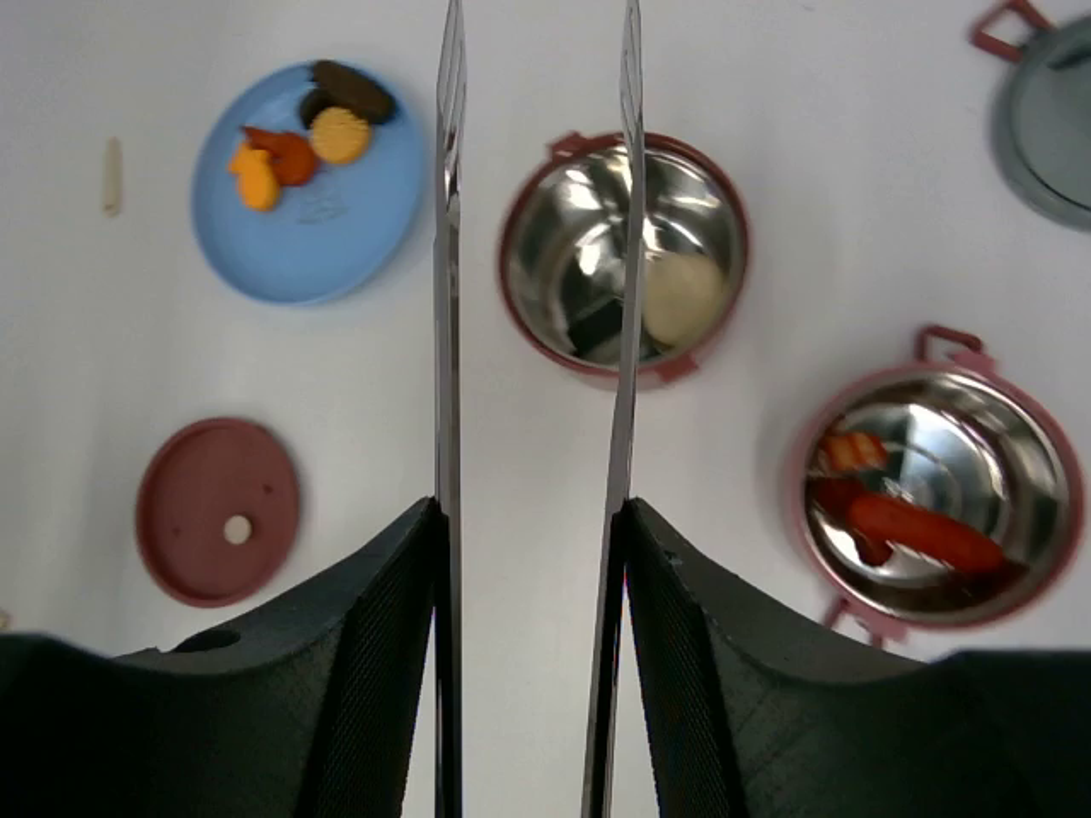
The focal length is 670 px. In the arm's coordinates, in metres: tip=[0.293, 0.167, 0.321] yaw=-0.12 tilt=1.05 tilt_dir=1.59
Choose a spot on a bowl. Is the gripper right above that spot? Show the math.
Bowl: at (975, 455)
Going straight down, the gripper lands at: (639, 519)
Error right in the picture ≈ 0.203 m
Error up in the picture ≈ 0.039 m
Picture right, in the arm's axes = (cos(yaw), sin(yaw)) = (cos(-0.12), sin(-0.12)) = (0.993, -0.120)
Picture up, in the arm's axes = (-sin(yaw), cos(yaw)) = (0.120, 0.993)
Move = error right · picture right + error up · picture up = 0.203 · (0.993, -0.120) + 0.039 · (0.120, 0.993) = (0.206, 0.014) m
Target = tip + move = (0.293, 0.167) + (0.206, 0.014) = (0.499, 0.181) m
Length of the move = √(0.206² + 0.014²) = 0.206 m
Lined up (within 0.02 m)? 0.206 ≥ 0.02, so no
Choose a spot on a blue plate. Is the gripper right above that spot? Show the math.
Blue plate: at (334, 229)
Going straight down, the gripper lands at: (639, 519)
Error right in the picture ≈ -0.232 m
Error up in the picture ≈ 0.224 m
Picture right, in the arm's axes = (cos(yaw), sin(yaw)) = (cos(-0.12), sin(-0.12)) = (0.993, -0.120)
Picture up, in the arm's axes = (-sin(yaw), cos(yaw)) = (0.120, 0.993)
Move = error right · picture right + error up · picture up = -0.232 · (0.993, -0.120) + 0.224 · (0.120, 0.993) = (-0.203, 0.250) m
Target = tip + move = (0.293, 0.167) + (-0.203, 0.250) = (0.090, 0.417) m
Length of the move = √((-0.203)² + 0.250²) = 0.322 m
Lined up (within 0.02 m)? 0.322 ≥ 0.02, so no
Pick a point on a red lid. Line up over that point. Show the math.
Red lid: at (217, 486)
Going straight down, the gripper lands at: (639, 519)
Error right in the picture ≈ -0.326 m
Error up in the picture ≈ 0.023 m
Picture right, in the arm's axes = (cos(yaw), sin(yaw)) = (cos(-0.12), sin(-0.12)) = (0.993, -0.120)
Picture up, in the arm's axes = (-sin(yaw), cos(yaw)) = (0.120, 0.993)
Move = error right · picture right + error up · picture up = -0.326 · (0.993, -0.120) + 0.023 · (0.120, 0.993) = (-0.321, 0.062) m
Target = tip + move = (0.293, 0.167) + (-0.321, 0.062) = (-0.028, 0.229) m
Length of the move = √((-0.321)² + 0.062²) = 0.327 m
Already lined up (within 0.02 m)? 0.327 ≥ 0.02, so no
